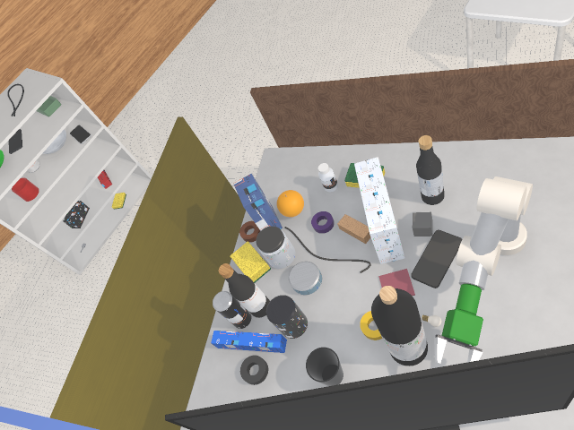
**Let me know the depth of the phone at column 436, row 259.**
The depth at the phone at column 436, row 259 is 3.9 feet.

**What depth does the camera see the can at column 287, row 316 at?**
The can at column 287, row 316 appears at a camera distance of 3.7 feet.

**The box at column 256, row 202 closer than the spot at pixel column 414, row 365? Reply YES or NO.**
NO

**What distance is the spot at pixel column 353, row 391 from the camera at?**
The distance from the camera to the spot at pixel column 353, row 391 comes out to 2.2 feet.

**What is the direct line distance between the can at column 287, row 316 and the phone at column 436, row 259?**
Measured point to point, the can at column 287, row 316 and the phone at column 436, row 259 are 1.3 feet apart.

